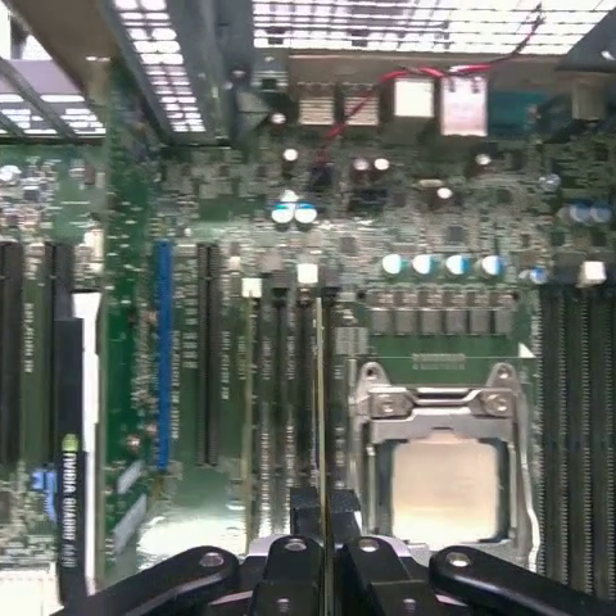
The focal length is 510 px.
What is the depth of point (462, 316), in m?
0.212
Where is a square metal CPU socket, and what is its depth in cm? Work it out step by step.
Location: (439, 478)
Opposite edges: (356, 464), (528, 465)
Span in the image = sqrt((528 - 356)**2 + (465 - 464)**2) = 172 px
Real span ~ 7.2 cm
Distance = focal length * real span / span in the image = 510 * 7.2 / 172 = 21.3 cm
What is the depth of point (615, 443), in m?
0.213
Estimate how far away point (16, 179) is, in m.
0.211
